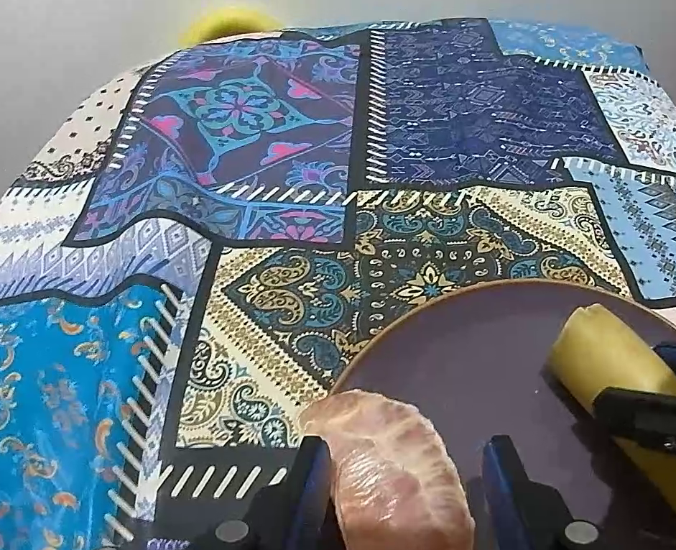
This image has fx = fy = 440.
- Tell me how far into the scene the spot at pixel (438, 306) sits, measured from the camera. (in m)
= 0.184
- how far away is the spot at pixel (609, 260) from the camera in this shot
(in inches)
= 8.8
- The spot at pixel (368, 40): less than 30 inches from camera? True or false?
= true
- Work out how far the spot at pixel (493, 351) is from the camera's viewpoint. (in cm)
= 17.3
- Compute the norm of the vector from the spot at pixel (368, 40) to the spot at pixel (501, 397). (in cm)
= 39.2
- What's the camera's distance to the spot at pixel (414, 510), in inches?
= 4.6
